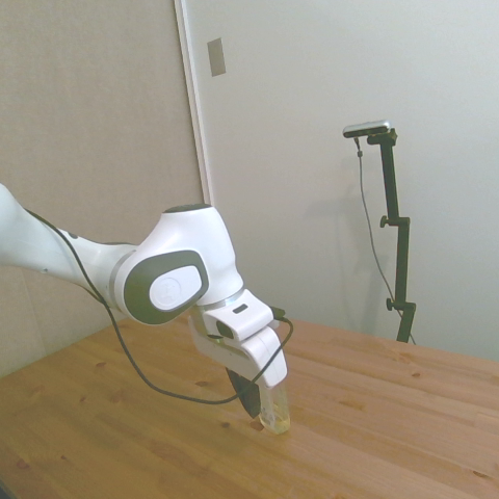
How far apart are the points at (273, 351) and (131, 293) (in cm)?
20.0
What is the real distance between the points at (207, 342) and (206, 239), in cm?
19.8
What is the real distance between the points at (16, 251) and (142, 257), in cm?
14.0
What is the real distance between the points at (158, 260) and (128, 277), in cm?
4.0
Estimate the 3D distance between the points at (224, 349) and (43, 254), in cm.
28.2
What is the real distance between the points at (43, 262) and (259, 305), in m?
0.284
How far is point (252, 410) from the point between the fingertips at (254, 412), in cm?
2.4
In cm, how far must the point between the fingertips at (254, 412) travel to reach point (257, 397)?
3.6
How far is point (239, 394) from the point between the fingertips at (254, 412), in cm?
4.1
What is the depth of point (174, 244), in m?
0.515
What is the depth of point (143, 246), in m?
0.519
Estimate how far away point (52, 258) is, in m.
0.524
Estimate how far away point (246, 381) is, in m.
0.614
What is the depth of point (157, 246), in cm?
50.8
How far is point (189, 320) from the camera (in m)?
0.672
